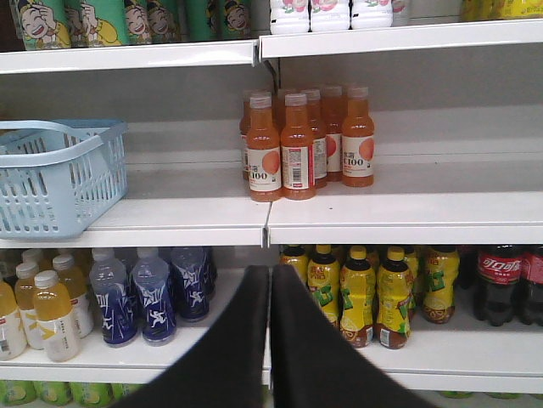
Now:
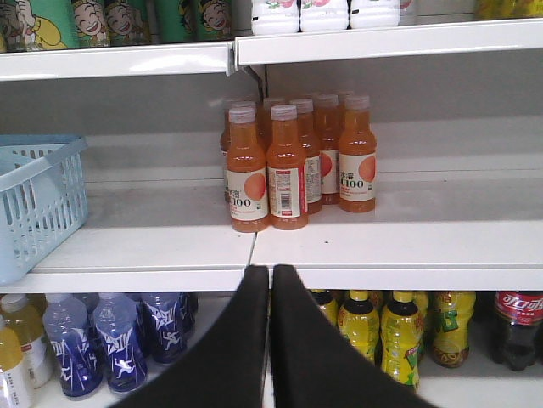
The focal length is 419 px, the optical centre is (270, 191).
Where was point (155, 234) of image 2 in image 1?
[186, 203]
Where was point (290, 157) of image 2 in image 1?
[301, 137]
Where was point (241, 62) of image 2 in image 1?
[264, 56]
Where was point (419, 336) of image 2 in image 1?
[409, 289]
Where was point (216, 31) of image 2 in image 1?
[238, 31]
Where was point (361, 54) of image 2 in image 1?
[359, 49]
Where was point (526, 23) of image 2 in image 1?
[489, 24]
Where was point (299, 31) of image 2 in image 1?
[310, 31]
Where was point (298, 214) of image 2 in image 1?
[307, 186]
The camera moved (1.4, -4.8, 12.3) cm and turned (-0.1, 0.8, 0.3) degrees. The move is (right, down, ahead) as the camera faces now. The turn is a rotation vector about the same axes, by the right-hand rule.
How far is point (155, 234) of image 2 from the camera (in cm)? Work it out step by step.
In image 1: (186, 203)
Lens distortion: small
Corrected for the turn = (186, 203) rotated by (0.1, -0.8, -0.3) degrees = (180, 203)
Shift in y = 203 − 234 = -31 px
Pixels from centre = 203 − 191 = 12 px
Depth = (focal length × move down − pixels from centre × move ahead) / shift = (419 × (-4.8) − 12 × 12.3) / (-31) = (-2011.2 − 147.6) / (-31) = -2158.8 / (-31) = 69.6 cm
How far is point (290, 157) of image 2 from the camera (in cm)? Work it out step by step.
In image 1: (301, 137)
Lens distortion: small
Corrected for the turn = (301, 137) rotated by (0.1, -0.8, -0.3) degrees = (295, 136)
Shift in y = 136 − 157 = -21 px
Pixels from centre = 136 − 191 = -55 px
Depth = (focal length × move down − pixels from centre × move ahead) / shift = (419 × (-4.8) − (-55) × 12.3) / (-21) = (-2011.2 − (-676.5)) / (-21) = -1334.7 / (-21) = 63.6 cm
